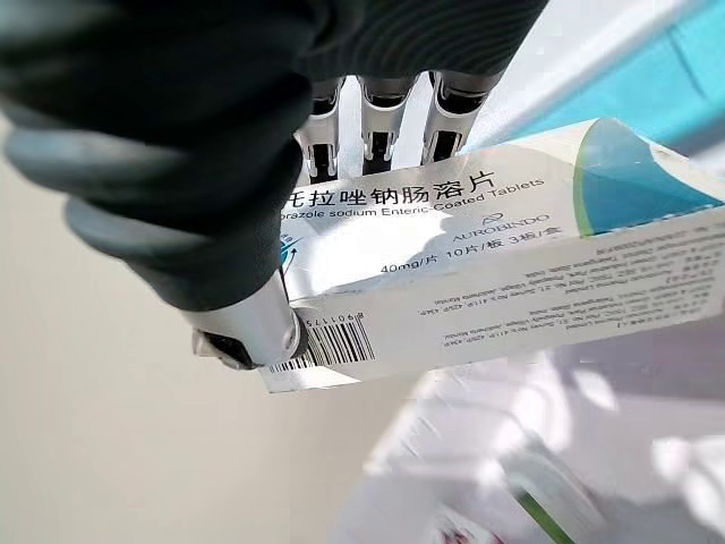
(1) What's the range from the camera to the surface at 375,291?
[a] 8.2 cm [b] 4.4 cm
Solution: [a]
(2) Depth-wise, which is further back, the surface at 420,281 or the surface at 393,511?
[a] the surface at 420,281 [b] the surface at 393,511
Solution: [b]
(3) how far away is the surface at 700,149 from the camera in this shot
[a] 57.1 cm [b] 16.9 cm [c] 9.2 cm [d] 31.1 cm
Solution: [b]
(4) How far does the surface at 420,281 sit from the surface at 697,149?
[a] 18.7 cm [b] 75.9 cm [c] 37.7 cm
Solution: [a]
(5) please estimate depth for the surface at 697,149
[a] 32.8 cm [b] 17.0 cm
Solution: [b]
